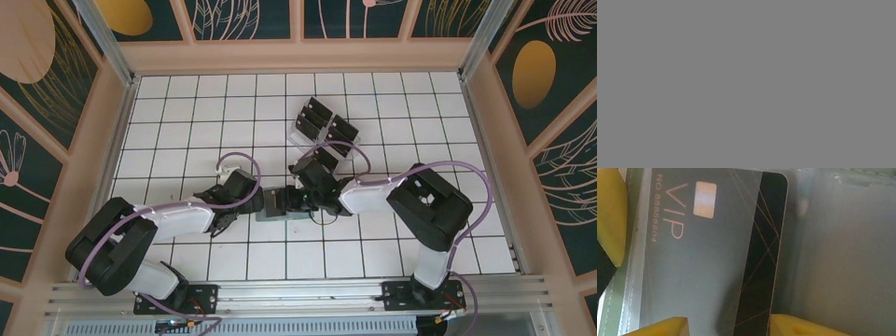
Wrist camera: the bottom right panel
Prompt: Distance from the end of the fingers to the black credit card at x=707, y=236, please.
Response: 3.1 cm from the fingertips.

